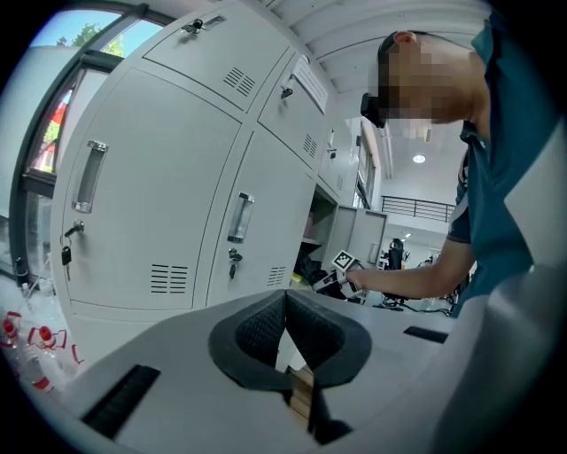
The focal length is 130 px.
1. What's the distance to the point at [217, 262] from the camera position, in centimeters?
27.5cm
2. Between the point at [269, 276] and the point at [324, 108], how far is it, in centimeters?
73.0cm
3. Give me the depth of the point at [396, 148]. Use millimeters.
4395mm
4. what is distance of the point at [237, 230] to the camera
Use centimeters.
30.1cm
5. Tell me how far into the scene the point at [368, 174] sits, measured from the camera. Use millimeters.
4880mm
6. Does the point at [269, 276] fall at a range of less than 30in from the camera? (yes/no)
yes
